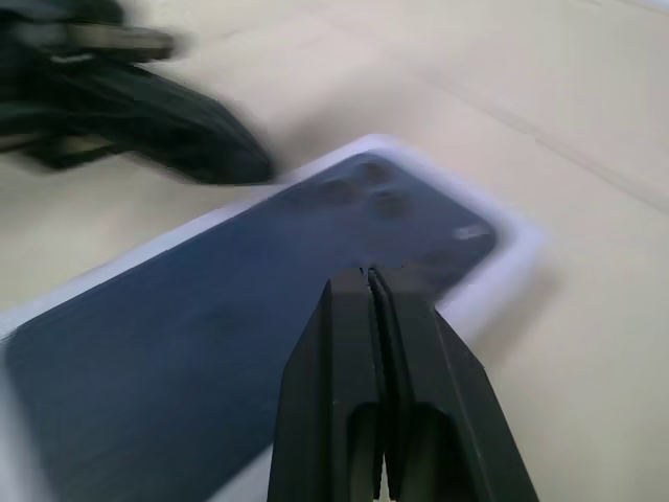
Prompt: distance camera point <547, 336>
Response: Around 15.1 cm

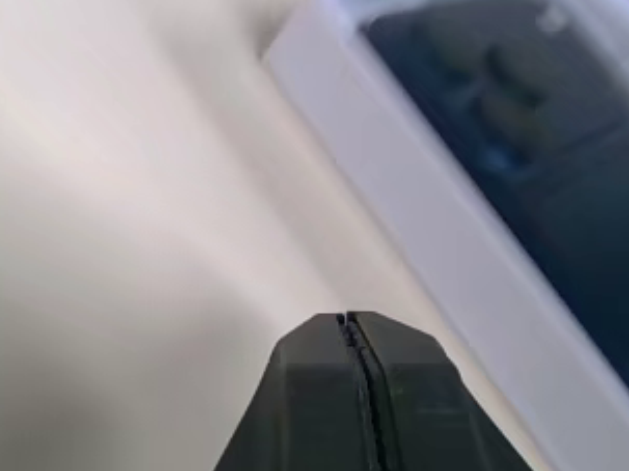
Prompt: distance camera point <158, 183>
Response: Around 12.9 cm

